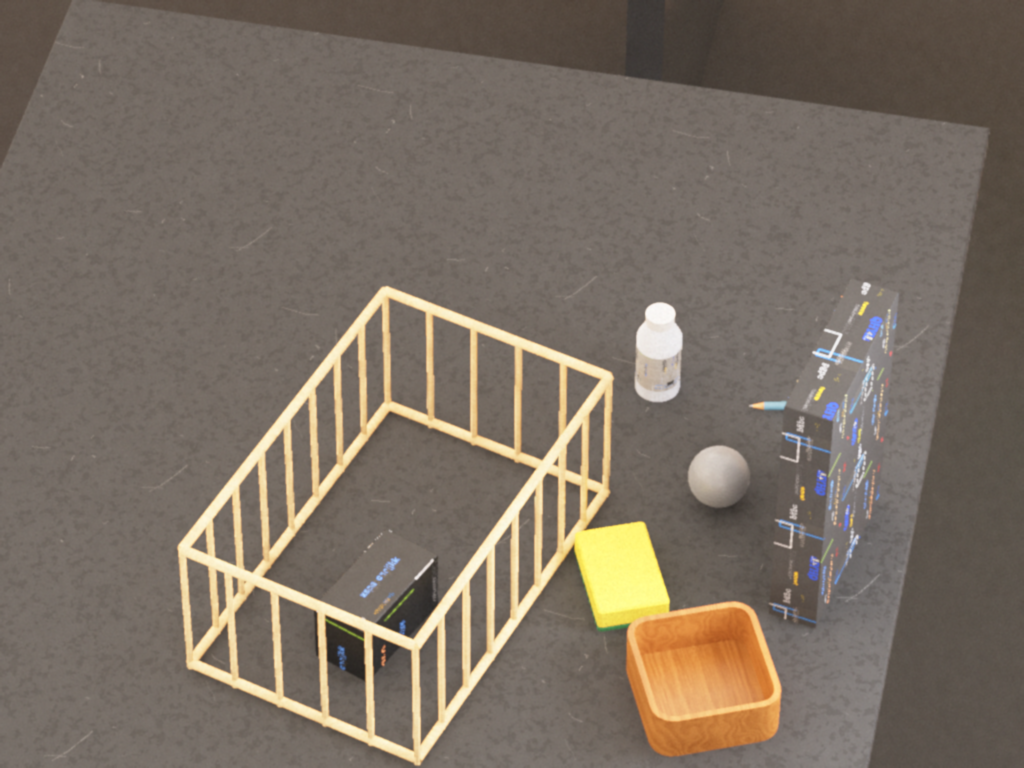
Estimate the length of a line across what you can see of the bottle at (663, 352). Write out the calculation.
Physical size ≈ 4.6 cm
Opposite edges: (636, 351), (680, 353)
Apparent size = √((680 - 636)² + (353 - 351)²) = 44 px
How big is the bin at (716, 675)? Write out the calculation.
Physical size ≈ 14.0 cm
Opposite edges: (633, 690), (773, 666)
Apparent size = √((773 - 633)² + (690 - 666)²) = 142 px
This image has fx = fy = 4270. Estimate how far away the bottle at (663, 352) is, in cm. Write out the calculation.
Distance = focal length × physical size / apparent size = 4270 × 4.6 / 44 = 446.4 cm
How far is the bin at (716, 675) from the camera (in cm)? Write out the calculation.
Distance = focal length × physical size / apparent size = 4270 × 14.0 / 142 = 421.0 cm
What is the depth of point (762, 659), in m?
4.223
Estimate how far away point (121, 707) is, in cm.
423.5
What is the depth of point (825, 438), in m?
4.111
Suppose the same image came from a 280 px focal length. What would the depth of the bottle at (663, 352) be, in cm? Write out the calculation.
Distance = focal length × physical size / apparent size = 280 × 4.6 / 44 = 29.3 cm
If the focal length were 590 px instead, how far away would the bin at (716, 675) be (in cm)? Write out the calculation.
Distance = focal length × physical size / apparent size = 590 × 14.0 / 142 = 58.2 cm
